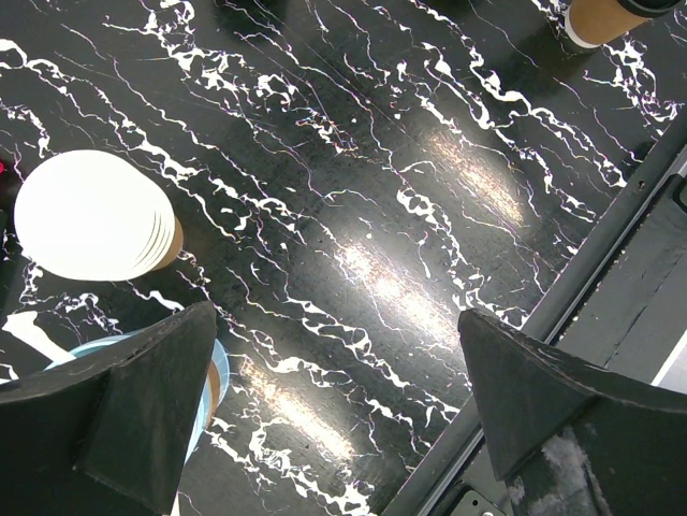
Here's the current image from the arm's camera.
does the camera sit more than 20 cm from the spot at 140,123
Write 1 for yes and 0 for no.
1

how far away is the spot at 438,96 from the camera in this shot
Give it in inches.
18.4 in

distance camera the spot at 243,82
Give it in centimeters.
44.0 cm

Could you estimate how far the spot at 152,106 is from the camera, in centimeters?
42.6 cm

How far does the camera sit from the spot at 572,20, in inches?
18.9 in

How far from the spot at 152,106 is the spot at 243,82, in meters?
0.096 m

